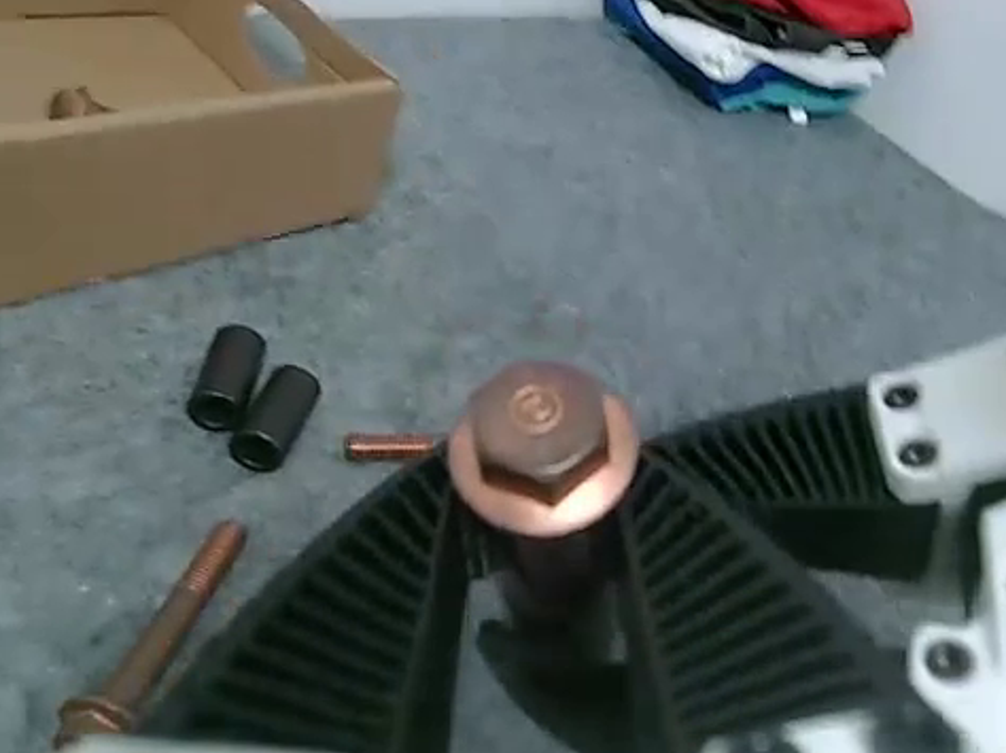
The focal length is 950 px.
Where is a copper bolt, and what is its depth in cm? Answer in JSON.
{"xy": [109, 711], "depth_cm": 22.5}
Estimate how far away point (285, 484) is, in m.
0.31
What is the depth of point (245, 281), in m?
0.37
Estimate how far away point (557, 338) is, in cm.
41.2
